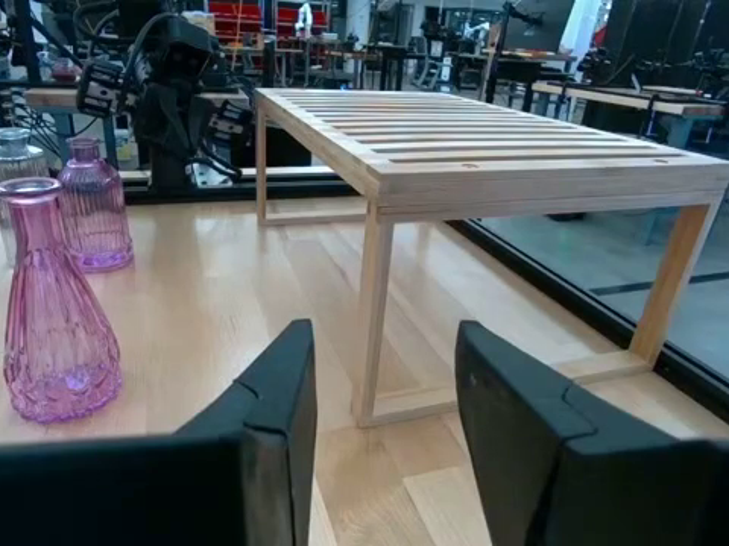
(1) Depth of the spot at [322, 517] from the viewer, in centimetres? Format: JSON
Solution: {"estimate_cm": 25.4}
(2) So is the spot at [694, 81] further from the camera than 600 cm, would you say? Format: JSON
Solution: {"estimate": false}
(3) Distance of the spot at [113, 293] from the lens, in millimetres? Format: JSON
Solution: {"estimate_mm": 445}
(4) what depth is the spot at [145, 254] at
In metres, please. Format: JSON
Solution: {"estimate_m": 0.524}
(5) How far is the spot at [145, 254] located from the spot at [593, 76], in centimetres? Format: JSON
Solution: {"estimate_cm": 375.2}
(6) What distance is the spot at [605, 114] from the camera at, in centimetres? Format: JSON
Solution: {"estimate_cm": 343.0}
